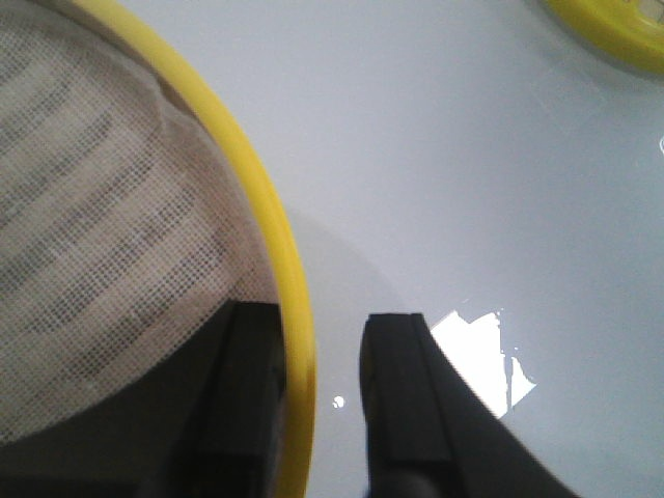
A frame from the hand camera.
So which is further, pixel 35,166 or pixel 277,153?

pixel 277,153

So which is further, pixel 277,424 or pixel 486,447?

pixel 277,424

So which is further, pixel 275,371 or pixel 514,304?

pixel 514,304

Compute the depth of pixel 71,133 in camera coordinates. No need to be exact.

about 14 cm

